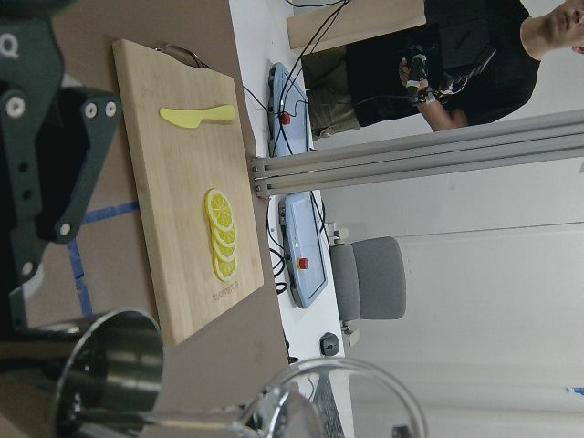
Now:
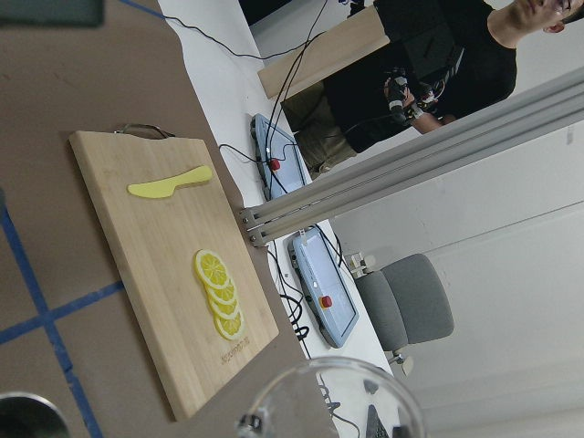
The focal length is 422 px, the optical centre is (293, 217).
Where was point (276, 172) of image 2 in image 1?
[284, 126]
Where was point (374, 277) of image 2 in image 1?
[343, 250]
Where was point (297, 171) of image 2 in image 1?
[302, 130]
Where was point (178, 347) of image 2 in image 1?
[178, 277]
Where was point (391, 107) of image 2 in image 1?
[408, 86]
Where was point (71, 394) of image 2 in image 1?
[78, 300]
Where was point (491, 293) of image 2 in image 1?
[446, 289]
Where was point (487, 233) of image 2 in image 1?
[458, 233]
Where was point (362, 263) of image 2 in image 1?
[336, 233]
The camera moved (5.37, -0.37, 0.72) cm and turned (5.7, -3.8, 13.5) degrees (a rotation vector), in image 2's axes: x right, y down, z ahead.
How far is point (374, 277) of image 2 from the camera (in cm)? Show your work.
Match in image 1: (343, 250)
Lens distortion: small
Without the rotation = (343, 250) rotated by (-5.7, 3.8, -13.5) degrees = (384, 277)
Disparity in x = 384 − 374 = 10 px
Pixels from centre = 384 − 293 = 91 px
Depth = (focal length × move right − pixels from centre × move ahead) ÷ disparity = (422 × 5.37 − 91 × 0.72) ÷ 10 = (2266.14 − 65.52) ÷ 10 = 2200.62 ÷ 10 = 220.1 cm
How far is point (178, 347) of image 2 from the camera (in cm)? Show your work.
Match in image 1: (178, 277)
Lens distortion: small
Without the rotation = (178, 277) rotated by (-5.7, 3.8, -13.5) degrees = (227, 341)
Disparity in x = 227 − 178 = 49 px
Pixels from centre = 227 − 293 = -66 px
Depth = (focal length × move right − pixels from centre × move ahead) ÷ disparity = (422 × 5.37 − (-66) × 0.72) ÷ 49 = (2266.14 − (-47.52)) ÷ 49 = 2313.66 ÷ 49 = 47.2 cm
